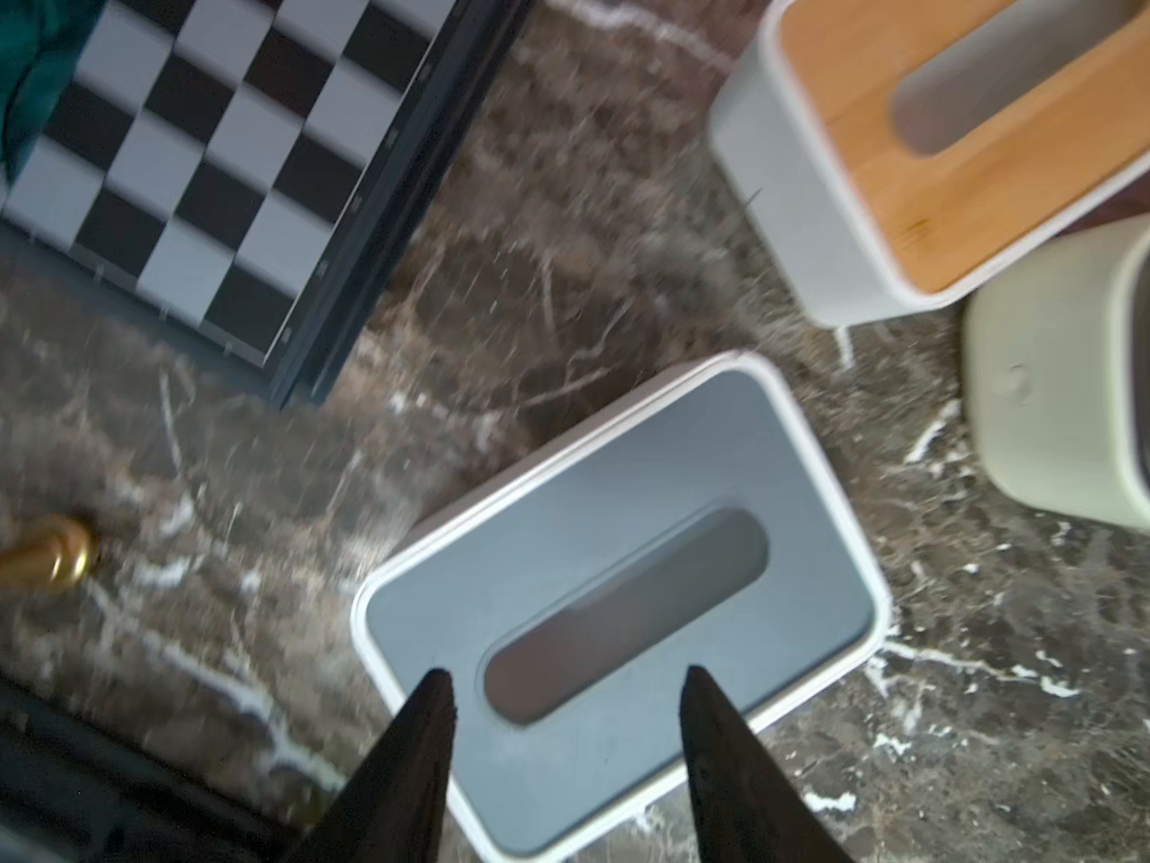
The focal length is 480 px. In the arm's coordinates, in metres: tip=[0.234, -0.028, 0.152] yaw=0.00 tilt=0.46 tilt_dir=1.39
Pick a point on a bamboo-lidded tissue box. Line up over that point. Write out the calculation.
Bamboo-lidded tissue box: pixel (1030, 127)
Going straight down, the gripper lands at: (541, 562)
Gap right in the picture ≈ 0.183 m
Gap up in the picture ≈ 0.149 m
Picture right, in the arm's axes = (cos(yaw), sin(yaw)) = (cos(0.00), sin(0.00)) = (1.000, 0.000)
Picture up, in the arm's axes = (-sin(yaw), cos(yaw)) = (0.000, 1.000)
Move = gap right × picture right + gap up × picture up = 0.183 × (1.000, 0.000) + 0.149 × (0.000, 1.000) = (0.183, 0.149) m
Target = tip + move = (0.234, -0.028) + (0.183, 0.149) = (0.417, 0.121) m
Distance to move = √(0.183² + 0.149²) = 0.236 m
Lined up to begin with (within 0.02 m)? 0.236 ≥ 0.02, so no
